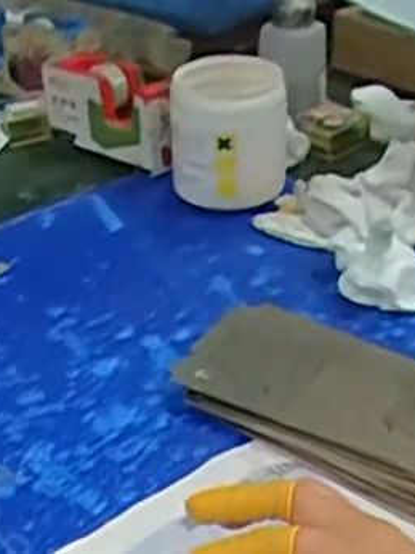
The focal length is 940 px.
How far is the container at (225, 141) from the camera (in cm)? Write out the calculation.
Opposite edges: (232, 54), (232, 210)
Actual size ~ 12.8 cm
Size in pixels = 210 - 54 = 156 px
Distance from the camera = focal length * actual size / size in pixels = 940 * 12.8 / 156 = 77.1 cm
